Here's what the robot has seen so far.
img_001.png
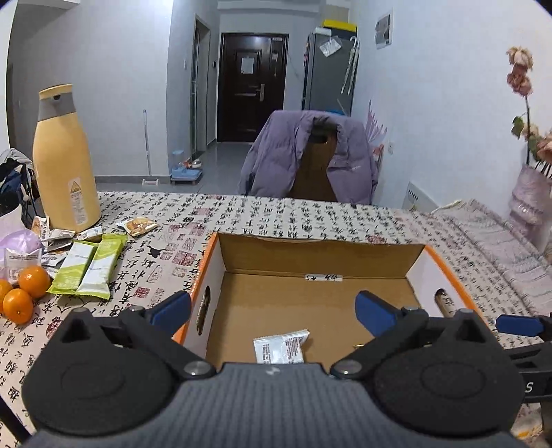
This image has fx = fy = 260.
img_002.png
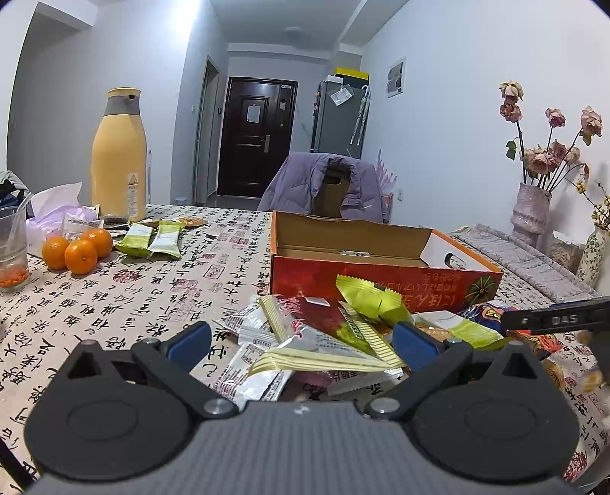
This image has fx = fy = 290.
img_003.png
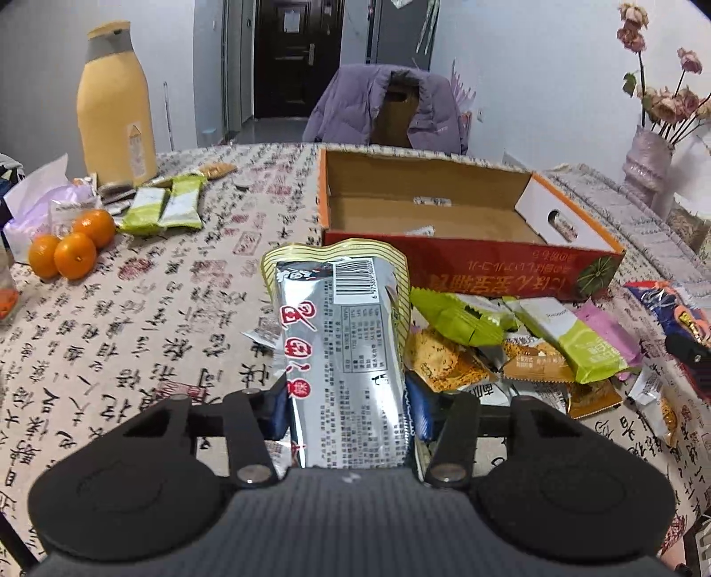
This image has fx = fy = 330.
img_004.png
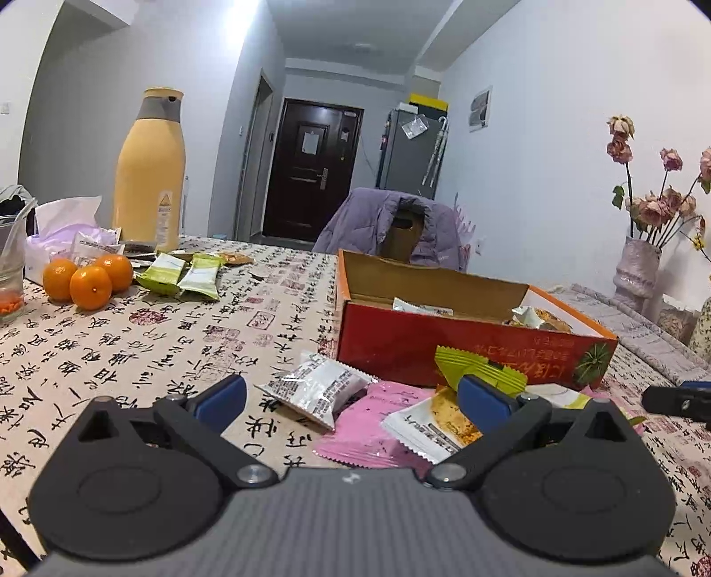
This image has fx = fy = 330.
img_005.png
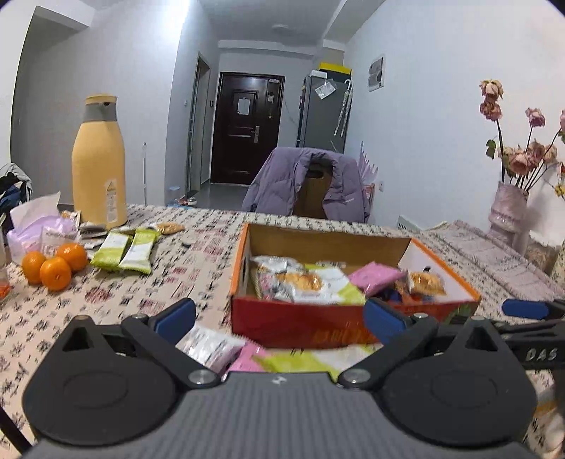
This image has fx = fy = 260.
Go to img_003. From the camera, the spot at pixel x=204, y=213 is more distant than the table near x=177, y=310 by 135mm.
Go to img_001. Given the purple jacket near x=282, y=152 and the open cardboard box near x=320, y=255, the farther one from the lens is the purple jacket.
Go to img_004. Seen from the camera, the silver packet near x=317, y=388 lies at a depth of 221mm.
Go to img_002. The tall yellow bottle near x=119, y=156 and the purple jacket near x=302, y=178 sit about 912mm from each other.
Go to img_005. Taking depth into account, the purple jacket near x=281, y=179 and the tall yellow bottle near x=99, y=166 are 888mm apart.
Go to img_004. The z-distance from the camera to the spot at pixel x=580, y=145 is 1061mm.
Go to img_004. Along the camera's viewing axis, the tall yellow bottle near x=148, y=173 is 461mm out.
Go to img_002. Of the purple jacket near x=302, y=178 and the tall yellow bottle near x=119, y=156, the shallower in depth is the tall yellow bottle.
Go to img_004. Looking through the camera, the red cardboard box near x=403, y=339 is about 268mm away.
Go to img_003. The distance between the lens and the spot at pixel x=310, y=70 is 3762mm.
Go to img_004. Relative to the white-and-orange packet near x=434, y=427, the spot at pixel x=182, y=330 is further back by 127mm.
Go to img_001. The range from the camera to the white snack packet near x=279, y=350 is 253mm.
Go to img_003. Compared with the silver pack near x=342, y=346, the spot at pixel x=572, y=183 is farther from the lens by 532mm.
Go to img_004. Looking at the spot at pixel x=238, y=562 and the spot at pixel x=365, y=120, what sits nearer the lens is the spot at pixel x=238, y=562.
